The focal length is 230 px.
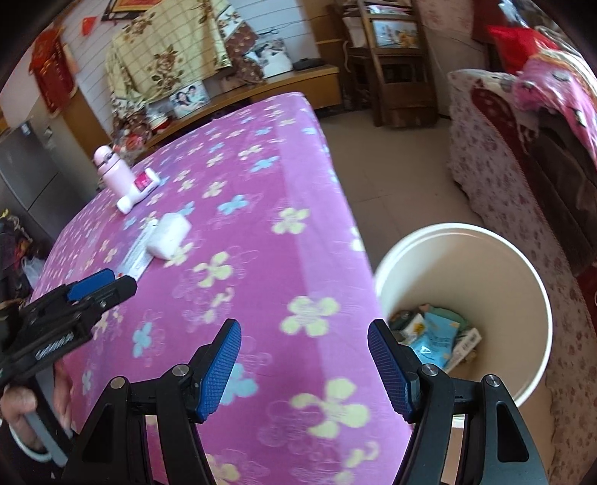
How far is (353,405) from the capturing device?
0.395 ft

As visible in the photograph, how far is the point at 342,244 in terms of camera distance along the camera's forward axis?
0.207 meters

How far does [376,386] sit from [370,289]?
7.6 cm

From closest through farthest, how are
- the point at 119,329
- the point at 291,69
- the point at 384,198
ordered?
the point at 119,329, the point at 384,198, the point at 291,69

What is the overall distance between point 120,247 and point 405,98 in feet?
4.656

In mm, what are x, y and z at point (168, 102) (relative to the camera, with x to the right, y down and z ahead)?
(-919, -1030, 1256)

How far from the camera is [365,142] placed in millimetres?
1163

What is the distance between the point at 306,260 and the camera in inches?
8.10

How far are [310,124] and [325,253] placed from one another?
1.056 ft

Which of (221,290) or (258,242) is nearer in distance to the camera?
(221,290)

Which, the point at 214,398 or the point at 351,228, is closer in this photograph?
the point at 214,398

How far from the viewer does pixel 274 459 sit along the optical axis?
105mm

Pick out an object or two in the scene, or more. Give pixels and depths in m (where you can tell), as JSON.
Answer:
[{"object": "bin", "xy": [525, 268]}, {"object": "blue packet", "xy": [436, 338], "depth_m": 0.331}]

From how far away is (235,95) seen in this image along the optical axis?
1.192 meters

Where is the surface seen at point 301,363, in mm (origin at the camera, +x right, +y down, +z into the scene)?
(2, 85, 149)

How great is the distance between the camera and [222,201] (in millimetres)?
309

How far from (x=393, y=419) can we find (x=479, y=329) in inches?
14.41

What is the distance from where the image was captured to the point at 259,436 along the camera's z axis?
0.388ft
